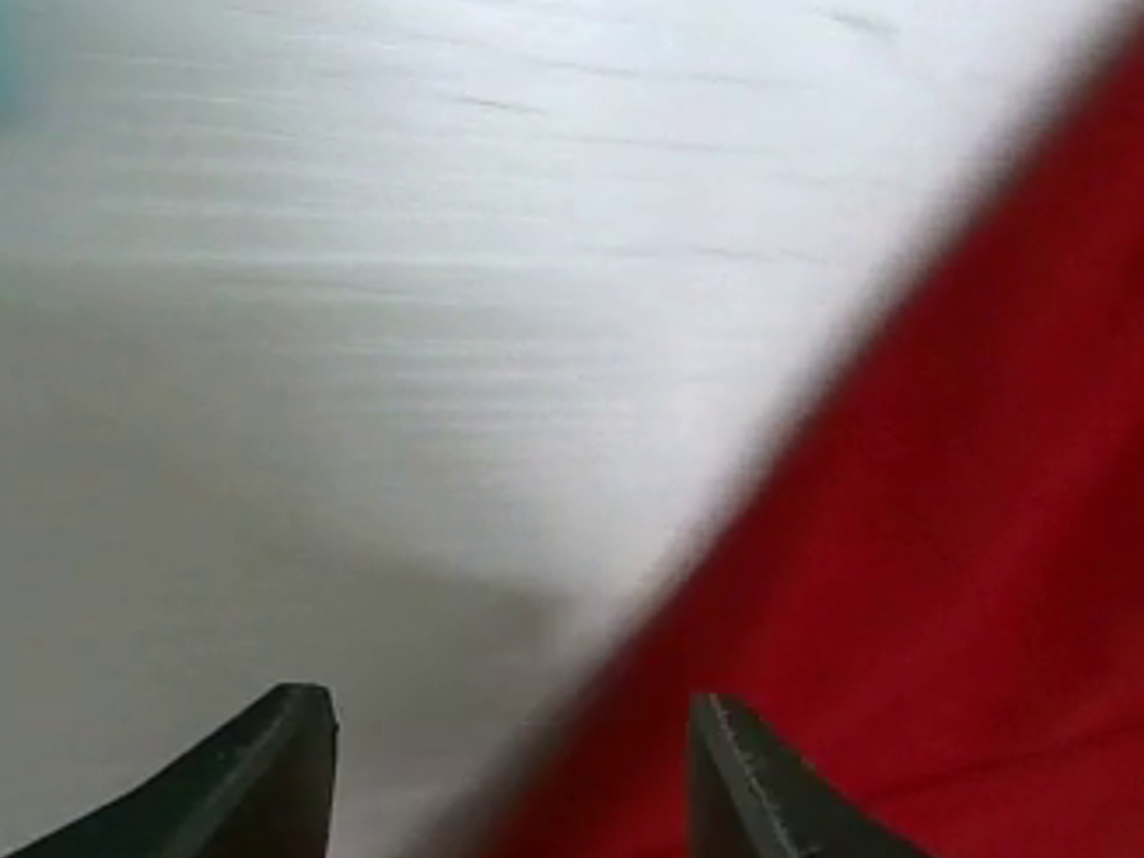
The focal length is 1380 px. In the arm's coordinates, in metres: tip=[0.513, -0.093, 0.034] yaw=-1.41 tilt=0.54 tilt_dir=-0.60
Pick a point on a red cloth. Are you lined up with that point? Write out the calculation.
Red cloth: pixel (1061, 579)
Spot straight below the gripper: (437, 620)
Offset right in the picture ≈ 0.087 m
Offset up in the picture ≈ -0.007 m, ignoring height (the point only appears above the landing spot because of the viewpoint)
Picture right, in the arm's axes = (cos(yaw), sin(yaw)) = (cos(-1.41), sin(-1.41)) = (0.160, -0.987)
Picture up, in the arm's axes = (-sin(yaw), cos(yaw)) = (0.987, 0.160)
Move = offset right * picture right + offset up * picture up = 0.087 * (0.160, -0.987) + (-0.007) * (0.987, 0.160) = (0.007, -0.087) m
New position = tip + move = (0.513, -0.093) + (0.007, -0.087) = (0.520, -0.180) m
Distance to move = sqrt(0.007^2 + (-0.087)^2) = 0.087 m
Lined up (within 0.02 m)? 0.087 >= 0.02, so no
